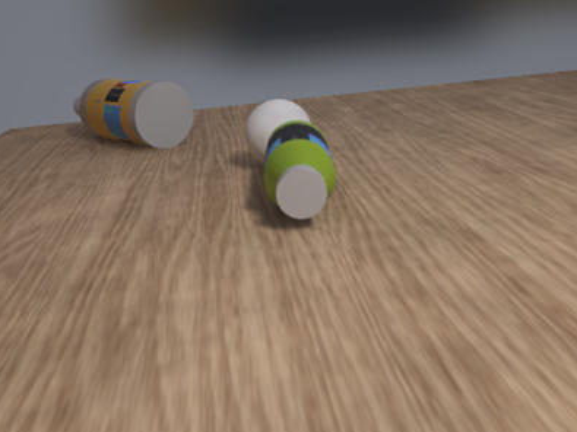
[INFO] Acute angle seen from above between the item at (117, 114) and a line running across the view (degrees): 51°
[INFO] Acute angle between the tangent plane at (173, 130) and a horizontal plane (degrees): 90°
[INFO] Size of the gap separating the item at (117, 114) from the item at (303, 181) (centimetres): 21.5 cm
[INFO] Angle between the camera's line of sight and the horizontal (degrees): 16°
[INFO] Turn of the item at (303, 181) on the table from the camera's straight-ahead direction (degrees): 1°
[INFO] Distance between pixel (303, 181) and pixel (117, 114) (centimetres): 38.1 cm
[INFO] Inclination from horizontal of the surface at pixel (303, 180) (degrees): 90°
